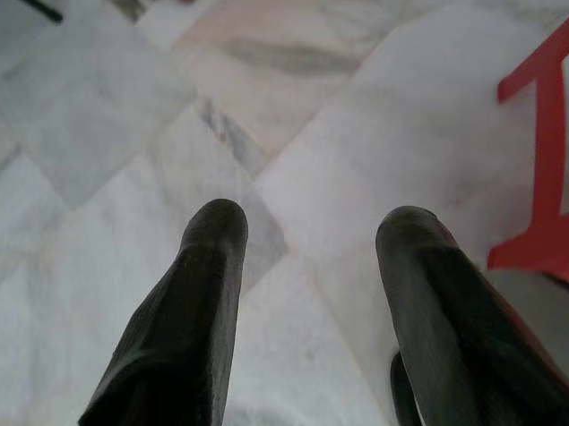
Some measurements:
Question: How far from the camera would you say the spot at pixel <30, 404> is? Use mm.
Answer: 612 mm.

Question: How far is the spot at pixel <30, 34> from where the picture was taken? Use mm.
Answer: 842 mm.

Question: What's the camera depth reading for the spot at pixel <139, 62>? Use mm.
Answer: 769 mm.

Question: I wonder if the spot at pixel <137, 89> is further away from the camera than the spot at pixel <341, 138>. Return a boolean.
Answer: True

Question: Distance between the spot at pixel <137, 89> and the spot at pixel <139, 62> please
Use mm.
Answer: 70 mm.

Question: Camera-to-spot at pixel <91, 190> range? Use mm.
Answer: 689 mm.

